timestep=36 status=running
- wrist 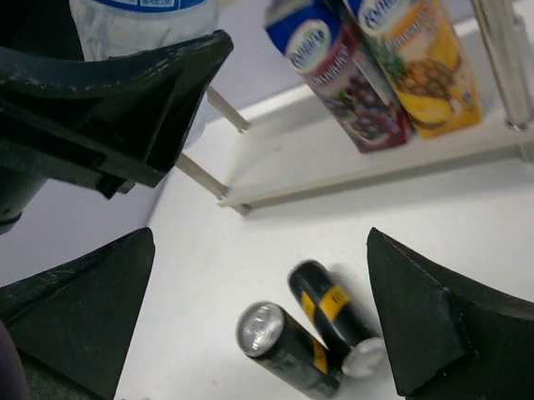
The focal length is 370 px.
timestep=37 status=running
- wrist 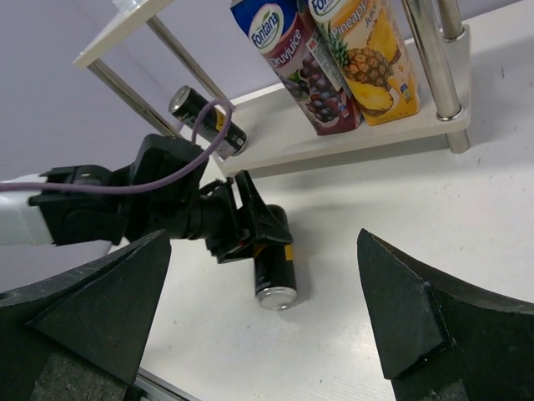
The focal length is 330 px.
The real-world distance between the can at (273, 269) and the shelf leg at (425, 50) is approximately 30 cm.
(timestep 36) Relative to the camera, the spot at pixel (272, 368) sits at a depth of 36 cm.
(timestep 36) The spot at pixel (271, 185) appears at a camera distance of 60 cm.
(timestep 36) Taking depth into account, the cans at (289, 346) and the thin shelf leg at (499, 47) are 33 cm apart.
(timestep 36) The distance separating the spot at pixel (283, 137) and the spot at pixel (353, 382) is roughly 39 cm.
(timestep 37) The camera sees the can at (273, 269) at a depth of 43 cm.
